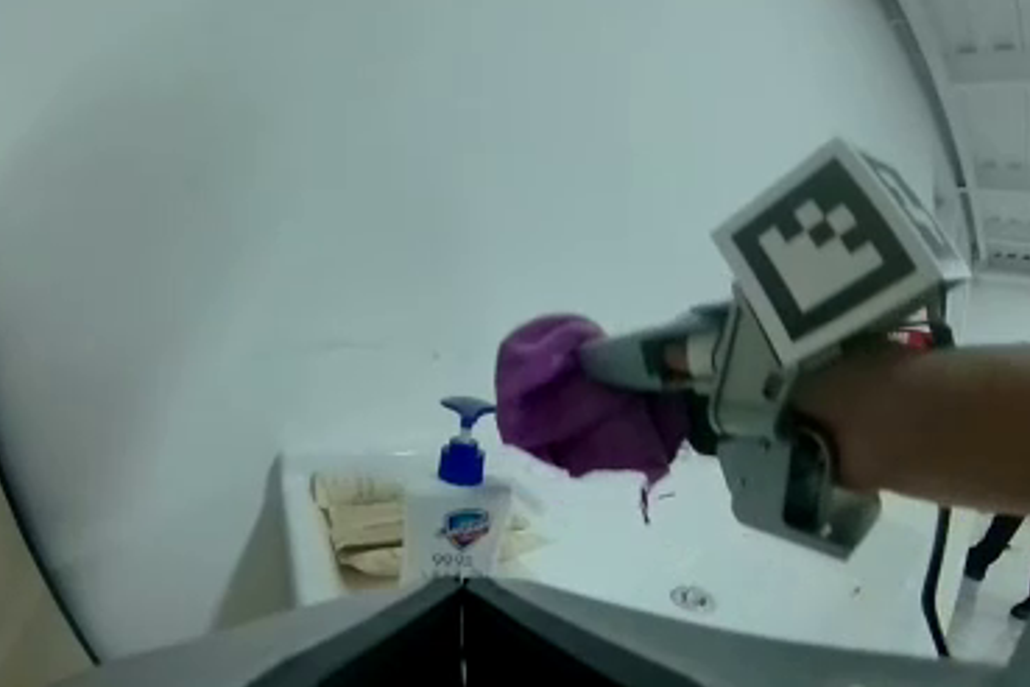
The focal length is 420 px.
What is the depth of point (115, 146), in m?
0.323
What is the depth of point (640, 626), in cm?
7.5
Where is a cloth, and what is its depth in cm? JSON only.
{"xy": [573, 423], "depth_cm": 25.5}
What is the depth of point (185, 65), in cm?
33.2
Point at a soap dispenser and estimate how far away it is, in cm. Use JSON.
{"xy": [456, 518], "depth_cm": 26.2}
